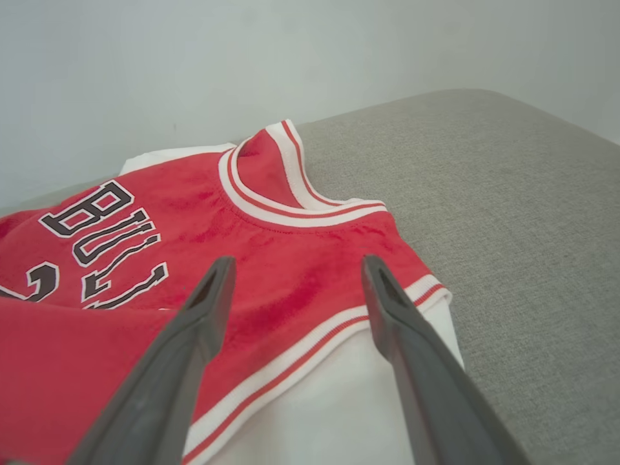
Prompt: Along the viewing direction, how far away is the point at <583, 73>?
Response: 53.8 centimeters

Prompt: Along the viewing direction, how far away is the point at <185, 122>?
Response: 49.8 centimeters

Prompt: Along the viewing direction, how far away is the point at <154, 239>?
Response: 20.8 centimeters

Prompt: Along the viewing direction, how far away is the garment at <110, 291>?
Response: 19.1 centimeters

